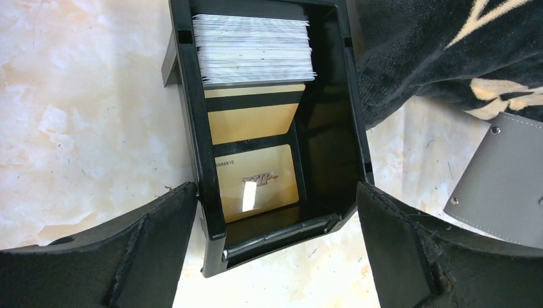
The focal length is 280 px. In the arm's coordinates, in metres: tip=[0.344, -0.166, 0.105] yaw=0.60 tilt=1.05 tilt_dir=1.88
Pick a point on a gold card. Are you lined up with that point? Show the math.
Gold card: pixel (255, 172)
Going straight down, the gripper lands at: (228, 188)
Error right in the picture ≈ 0.023 m
Error up in the picture ≈ 0.014 m
Picture right, in the arm's axes = (cos(yaw), sin(yaw)) = (cos(0.60), sin(0.60)) = (0.825, 0.565)
Picture up, in the arm's axes = (-sin(yaw), cos(yaw)) = (-0.565, 0.825)
Move = error right × picture right + error up × picture up = 0.023 × (0.825, 0.565) + 0.014 × (-0.565, 0.825) = (0.011, 0.025) m
Goal = tip + move = (0.344, -0.166) + (0.011, 0.025) = (0.355, -0.141) m
Distance to move = √(0.011² + 0.025²) = 0.027 m
Lined up (within 0.02 m)? 0.027 ≥ 0.02, so no
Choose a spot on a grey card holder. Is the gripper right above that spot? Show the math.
Grey card holder: pixel (494, 202)
Going straight down, the gripper lands at: (228, 188)
Error right in the picture ≈ 0.215 m
Error up in the picture ≈ -0.013 m
Picture right, in the arm's axes = (cos(yaw), sin(yaw)) = (cos(0.60), sin(0.60)) = (0.825, 0.565)
Picture up, in the arm's axes = (-sin(yaw), cos(yaw)) = (-0.565, 0.825)
Move = error right × picture right + error up × picture up = 0.215 × (0.825, 0.565) + (-0.013) × (-0.565, 0.825) = (0.185, 0.111) m
Goal = tip + move = (0.344, -0.166) + (0.185, 0.111) = (0.529, -0.055) m
Distance to move = √(0.185² + 0.111²) = 0.216 m
Lined up (within 0.02 m)? 0.216 ≥ 0.02, so no
